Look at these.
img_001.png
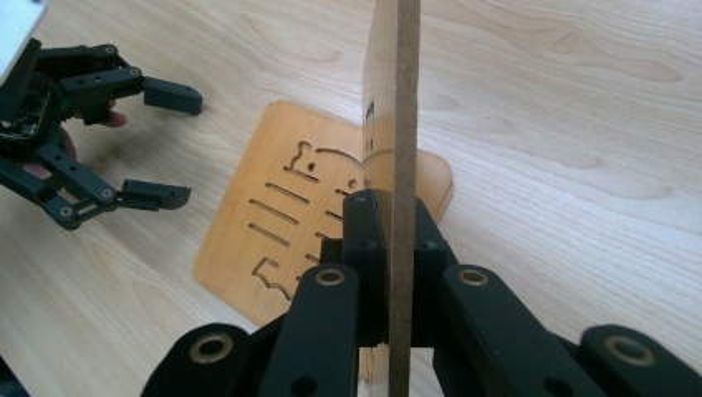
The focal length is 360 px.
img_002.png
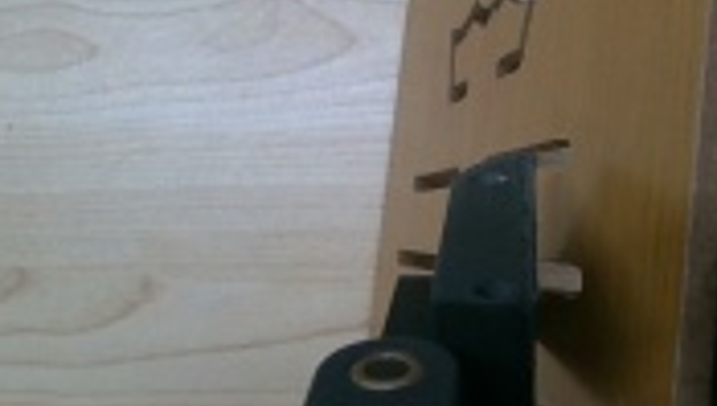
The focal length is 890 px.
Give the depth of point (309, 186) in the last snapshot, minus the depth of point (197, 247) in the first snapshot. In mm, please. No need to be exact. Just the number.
-45
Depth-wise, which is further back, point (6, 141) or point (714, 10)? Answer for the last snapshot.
point (6, 141)
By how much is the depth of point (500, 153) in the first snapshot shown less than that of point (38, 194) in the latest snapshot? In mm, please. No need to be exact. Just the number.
32
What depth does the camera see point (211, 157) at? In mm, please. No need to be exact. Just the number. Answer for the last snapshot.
227
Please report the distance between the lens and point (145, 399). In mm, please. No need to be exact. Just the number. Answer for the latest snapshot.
227
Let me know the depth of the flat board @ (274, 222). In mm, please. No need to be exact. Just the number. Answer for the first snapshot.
238
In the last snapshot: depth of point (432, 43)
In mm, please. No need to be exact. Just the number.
191
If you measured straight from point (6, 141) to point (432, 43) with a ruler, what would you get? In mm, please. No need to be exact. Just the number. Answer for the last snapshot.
117
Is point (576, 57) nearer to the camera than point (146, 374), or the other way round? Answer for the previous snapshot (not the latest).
point (576, 57)
